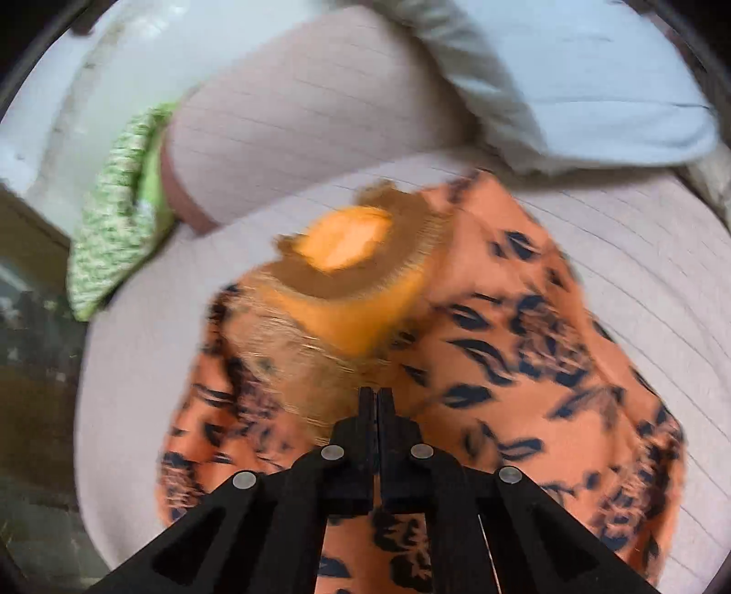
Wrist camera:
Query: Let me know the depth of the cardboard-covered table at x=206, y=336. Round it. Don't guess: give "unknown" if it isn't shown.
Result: unknown
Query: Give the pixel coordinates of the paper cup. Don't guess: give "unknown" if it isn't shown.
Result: unknown
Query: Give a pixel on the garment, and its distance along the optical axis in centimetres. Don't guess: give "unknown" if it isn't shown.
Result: x=525, y=348, 13 cm
